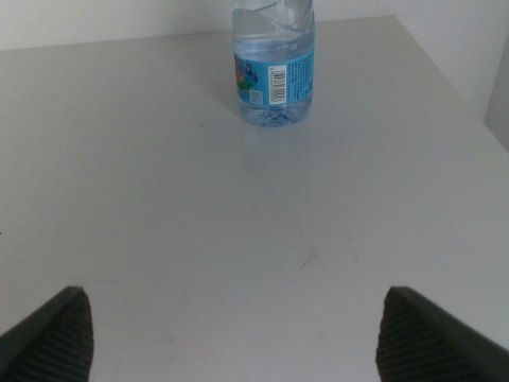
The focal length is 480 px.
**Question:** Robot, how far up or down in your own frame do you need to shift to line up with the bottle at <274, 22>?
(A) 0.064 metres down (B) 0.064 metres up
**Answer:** (B) 0.064 metres up

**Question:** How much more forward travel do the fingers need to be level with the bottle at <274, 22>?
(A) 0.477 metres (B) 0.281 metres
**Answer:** (B) 0.281 metres

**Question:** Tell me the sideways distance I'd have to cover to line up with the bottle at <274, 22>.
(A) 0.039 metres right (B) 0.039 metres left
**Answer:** (A) 0.039 metres right

